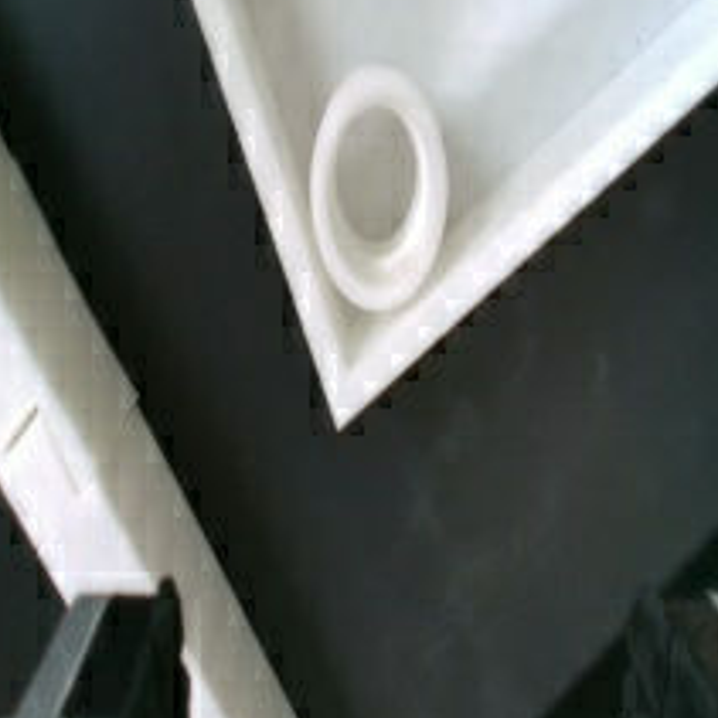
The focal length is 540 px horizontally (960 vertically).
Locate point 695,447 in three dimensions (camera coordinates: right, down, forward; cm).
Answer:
(10.7, 1.6, 16.9)

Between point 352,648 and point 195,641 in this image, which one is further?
point 352,648

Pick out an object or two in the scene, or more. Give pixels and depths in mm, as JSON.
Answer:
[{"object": "round socket", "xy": [382, 185], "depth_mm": 147}]

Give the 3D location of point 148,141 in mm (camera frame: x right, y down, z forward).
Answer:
(-58, -34, 149)

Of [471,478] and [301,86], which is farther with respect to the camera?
[471,478]

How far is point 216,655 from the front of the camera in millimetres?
157

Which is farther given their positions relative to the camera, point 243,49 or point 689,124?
point 689,124

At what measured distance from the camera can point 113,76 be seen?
146 millimetres

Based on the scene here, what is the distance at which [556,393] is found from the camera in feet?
0.540

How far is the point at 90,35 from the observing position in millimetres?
144

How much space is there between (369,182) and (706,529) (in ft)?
0.419

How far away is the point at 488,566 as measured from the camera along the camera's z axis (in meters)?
0.174

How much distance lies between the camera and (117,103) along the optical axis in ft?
0.483

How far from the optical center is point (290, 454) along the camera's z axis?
0.544 ft

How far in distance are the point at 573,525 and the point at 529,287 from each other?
0.157 feet

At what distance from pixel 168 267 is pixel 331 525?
2.58 inches

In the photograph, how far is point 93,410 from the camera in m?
0.145

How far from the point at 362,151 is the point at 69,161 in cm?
8.0
